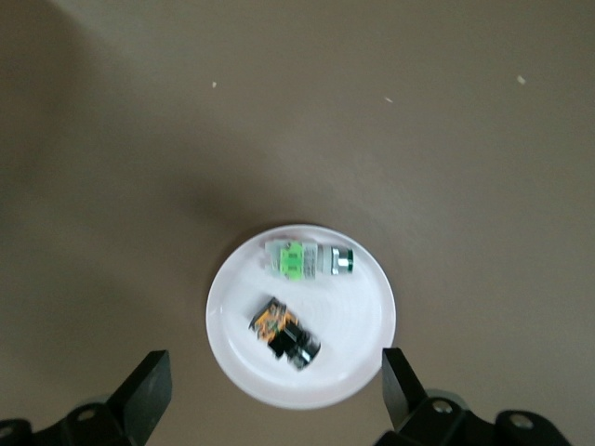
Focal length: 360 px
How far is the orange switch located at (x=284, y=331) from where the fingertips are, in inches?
7.0 inches
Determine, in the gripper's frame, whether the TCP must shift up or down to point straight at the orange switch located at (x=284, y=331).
down
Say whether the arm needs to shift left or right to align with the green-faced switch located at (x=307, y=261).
right
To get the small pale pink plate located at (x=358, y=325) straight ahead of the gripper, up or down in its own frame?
down
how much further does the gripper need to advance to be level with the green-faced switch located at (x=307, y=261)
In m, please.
0.168 metres
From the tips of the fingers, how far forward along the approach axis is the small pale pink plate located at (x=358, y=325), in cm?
19.2 centimetres
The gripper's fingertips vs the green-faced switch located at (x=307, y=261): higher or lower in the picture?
lower
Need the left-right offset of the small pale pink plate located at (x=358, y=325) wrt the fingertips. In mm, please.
72 millimetres to the right
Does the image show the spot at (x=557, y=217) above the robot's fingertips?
yes
